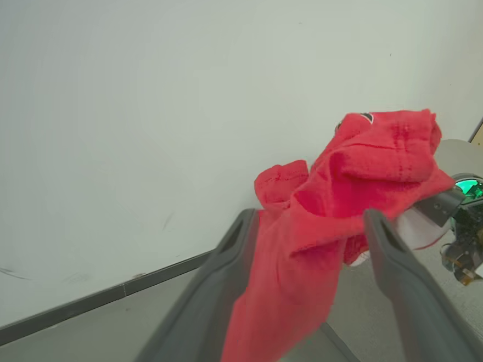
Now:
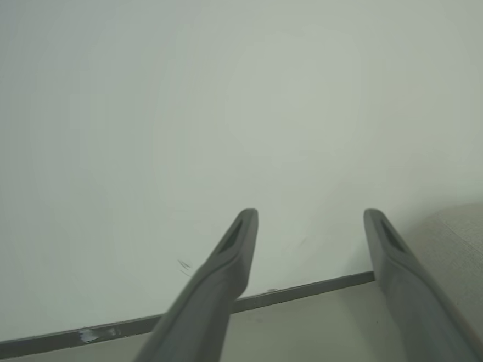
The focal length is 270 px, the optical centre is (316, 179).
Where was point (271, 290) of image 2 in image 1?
[139, 276]
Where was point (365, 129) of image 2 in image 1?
[212, 90]
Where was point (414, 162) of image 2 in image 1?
[278, 123]
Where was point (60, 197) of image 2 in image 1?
out of view
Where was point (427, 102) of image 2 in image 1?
[280, 59]
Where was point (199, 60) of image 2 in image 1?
out of view
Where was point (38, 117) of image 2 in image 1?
out of view
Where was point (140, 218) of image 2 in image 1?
out of view
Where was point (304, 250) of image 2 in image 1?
[168, 228]
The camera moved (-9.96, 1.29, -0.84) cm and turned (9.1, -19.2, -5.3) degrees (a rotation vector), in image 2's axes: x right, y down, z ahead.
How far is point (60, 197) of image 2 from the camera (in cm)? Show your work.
In image 1: out of view, so can't triangulate
Depth ≈ 36.9 cm
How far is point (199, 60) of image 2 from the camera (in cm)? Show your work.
In image 1: out of view, so can't triangulate
Depth ≈ 35.8 cm
